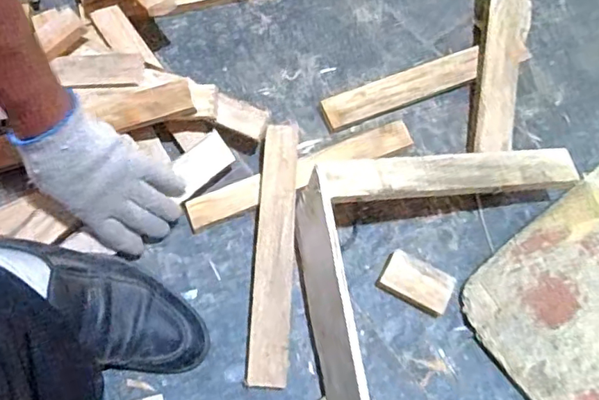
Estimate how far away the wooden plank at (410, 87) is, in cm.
67.4
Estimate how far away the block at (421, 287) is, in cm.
56.1
